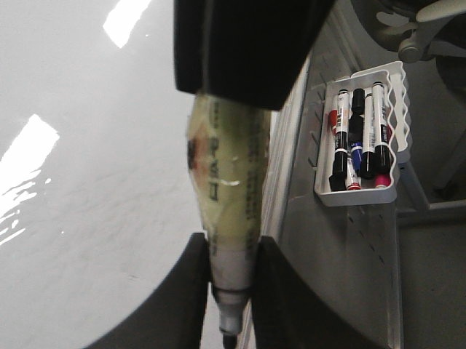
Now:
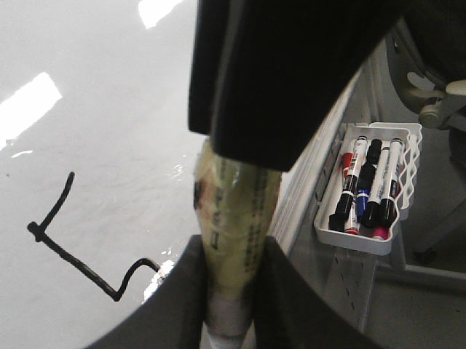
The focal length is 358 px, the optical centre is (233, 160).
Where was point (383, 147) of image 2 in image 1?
[366, 95]
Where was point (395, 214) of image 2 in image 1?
[392, 158]
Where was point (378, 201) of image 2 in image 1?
[373, 150]
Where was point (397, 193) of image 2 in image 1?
[390, 137]
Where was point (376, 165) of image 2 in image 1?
[363, 114]
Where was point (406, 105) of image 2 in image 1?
[383, 46]
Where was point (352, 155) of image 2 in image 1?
[337, 111]
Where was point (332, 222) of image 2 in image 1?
[332, 184]
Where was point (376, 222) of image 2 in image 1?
[375, 171]
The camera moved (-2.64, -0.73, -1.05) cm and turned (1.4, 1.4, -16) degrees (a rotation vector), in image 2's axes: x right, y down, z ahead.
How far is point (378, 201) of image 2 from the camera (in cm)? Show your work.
Same point in image 1: (373, 150)
Lens distortion: small
Corrected for the turn = (373, 150) rotated by (-1.4, -1.4, 16) degrees = (359, 196)
Disparity in x = 359 - 378 = -19 px
Pixels from centre = 359 - 233 = 126 px
Depth = (focal length * move right - pixels from centre * move ahead) / disparity = (358 * (-2.64) - 126 * (-1.05)) / (-19) = (-945.12 - (-132.3)) / (-19) = -812.82 / (-19) = 42.8 cm
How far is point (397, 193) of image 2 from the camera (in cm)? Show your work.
Same point in image 1: (390, 137)
Lens distortion: small
Corrected for the turn = (390, 137) rotated by (-1.4, -1.4, 16) degrees = (379, 188)
Disparity in x = 379 - 397 = -18 px
Pixels from centre = 379 - 233 = 146 px
Depth = (focal length * move right - pixels from centre * move ahead) / disparity = (358 * (-2.64) - 146 * (-1.05)) / (-18) = (-945.12 - (-153.3)) / (-18) = -791.82 / (-18) = 44.0 cm
